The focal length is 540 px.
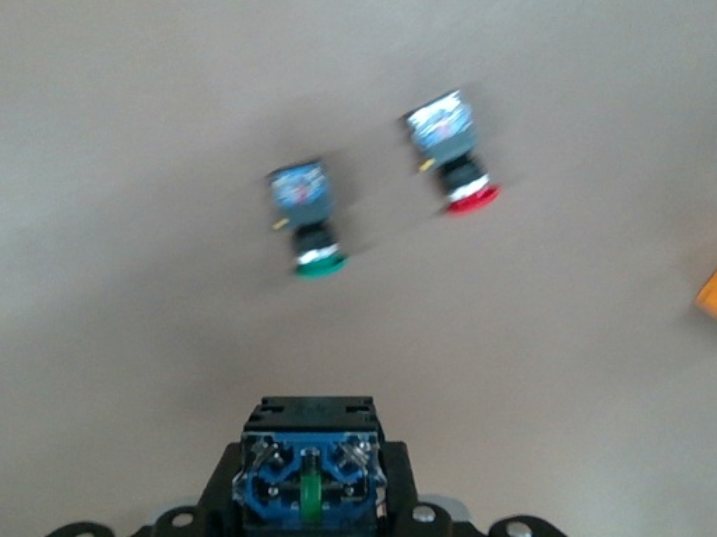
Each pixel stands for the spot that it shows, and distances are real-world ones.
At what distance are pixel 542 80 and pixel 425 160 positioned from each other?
0.309ft

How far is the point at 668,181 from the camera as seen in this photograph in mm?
391

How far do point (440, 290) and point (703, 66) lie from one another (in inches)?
9.21

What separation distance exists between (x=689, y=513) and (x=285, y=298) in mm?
423

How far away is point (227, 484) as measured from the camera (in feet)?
0.437

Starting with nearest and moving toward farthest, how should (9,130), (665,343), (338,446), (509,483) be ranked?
(338,446), (9,130), (665,343), (509,483)

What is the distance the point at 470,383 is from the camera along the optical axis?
44.8 cm

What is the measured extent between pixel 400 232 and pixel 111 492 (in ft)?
1.162

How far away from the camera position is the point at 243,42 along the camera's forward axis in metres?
0.358

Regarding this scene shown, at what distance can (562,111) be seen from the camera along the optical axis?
1.227 feet

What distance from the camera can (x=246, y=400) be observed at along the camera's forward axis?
0.452 meters

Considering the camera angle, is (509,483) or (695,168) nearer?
(695,168)

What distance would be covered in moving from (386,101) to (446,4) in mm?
71

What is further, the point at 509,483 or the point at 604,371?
the point at 509,483

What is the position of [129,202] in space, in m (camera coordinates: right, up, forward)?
(-0.168, 0.049, 0.394)

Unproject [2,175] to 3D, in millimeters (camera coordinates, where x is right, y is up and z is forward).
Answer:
(-259, 68, 387)

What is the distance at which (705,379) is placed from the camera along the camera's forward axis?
1.470ft

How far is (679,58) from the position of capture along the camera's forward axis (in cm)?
36.3

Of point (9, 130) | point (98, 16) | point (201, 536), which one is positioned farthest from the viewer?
point (9, 130)

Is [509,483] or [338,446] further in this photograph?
[509,483]

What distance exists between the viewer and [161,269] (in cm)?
41.2

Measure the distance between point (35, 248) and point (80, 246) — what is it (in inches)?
1.37

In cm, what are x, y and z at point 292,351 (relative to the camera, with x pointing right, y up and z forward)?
(-5.3, -6.7, 43.7)
